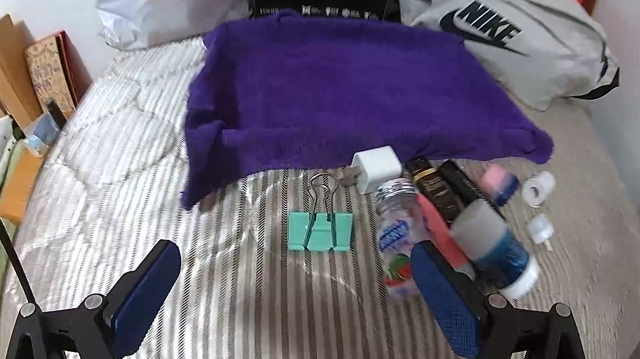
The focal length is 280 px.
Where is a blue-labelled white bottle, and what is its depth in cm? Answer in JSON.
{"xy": [495, 249], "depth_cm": 14.0}
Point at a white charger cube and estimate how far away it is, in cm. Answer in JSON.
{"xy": [377, 167], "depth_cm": 19.6}
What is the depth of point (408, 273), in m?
0.15
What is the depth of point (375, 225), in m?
0.20
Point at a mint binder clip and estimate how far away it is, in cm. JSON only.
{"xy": [320, 230], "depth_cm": 18.2}
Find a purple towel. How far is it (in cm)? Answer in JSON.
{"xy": [345, 90], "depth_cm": 28.1}
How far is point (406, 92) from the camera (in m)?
0.28
